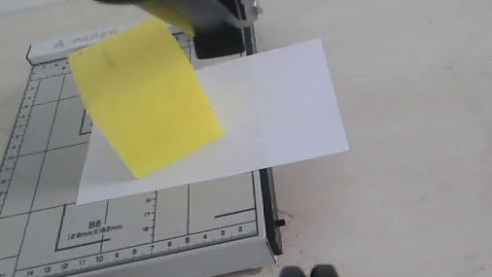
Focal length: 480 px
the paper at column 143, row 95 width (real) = 6 centimetres
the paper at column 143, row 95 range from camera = 26 centimetres
